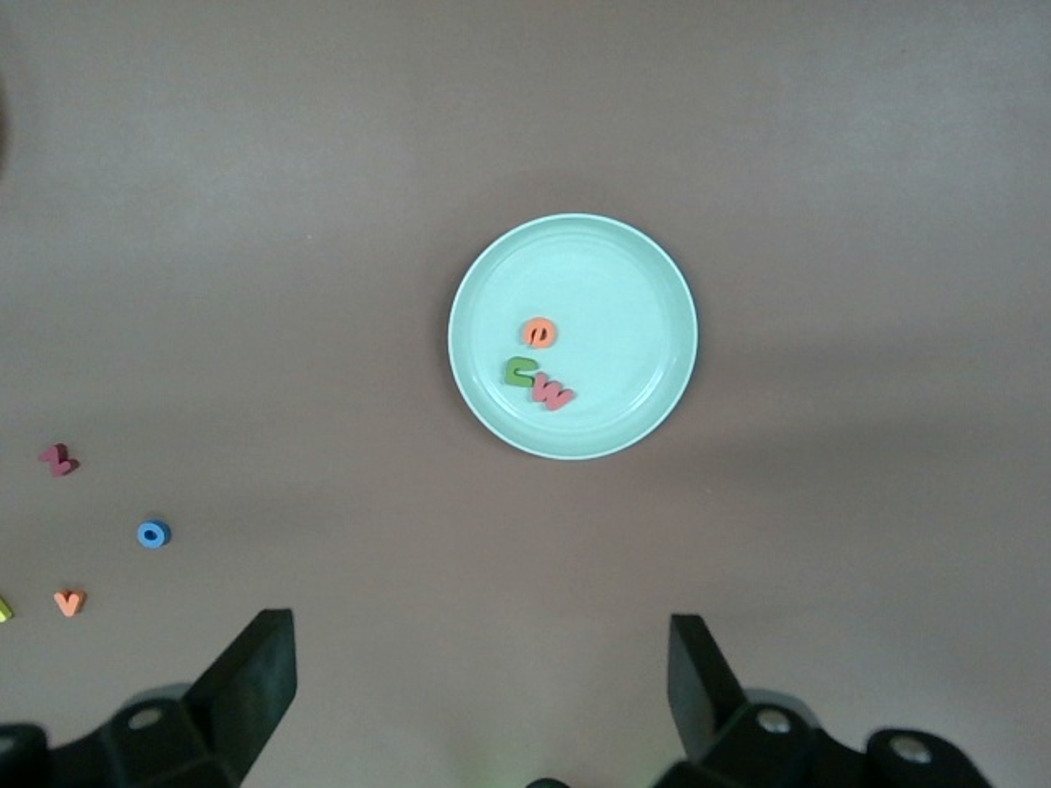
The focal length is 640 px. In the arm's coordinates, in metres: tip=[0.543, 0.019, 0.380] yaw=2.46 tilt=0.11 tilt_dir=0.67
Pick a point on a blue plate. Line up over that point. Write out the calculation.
Blue plate: pixel (585, 271)
Going straight down, the gripper lands at: (522, 369)
Gap right in the picture ≈ 0.052 m
Gap up in the picture ≈ 0.079 m
Picture right, in the arm's axes = (cos(yaw), sin(yaw)) = (cos(2.46), sin(2.46)) = (-0.777, 0.630)
Picture up, in the arm's axes = (-sin(yaw), cos(yaw)) = (-0.630, -0.777)
Move = gap right × picture right + gap up × picture up = 0.052 × (-0.777, 0.630) + 0.079 × (-0.630, -0.777) = (-0.090, -0.029) m
Target = tip + move = (0.543, 0.019) + (-0.090, -0.029) = (0.453, -0.010) m
Length of the move = √((-0.090)² + (-0.029)²) = 0.095 m
Lined up to begin with (within 0.02 m)? 0.095 ≥ 0.02, so no
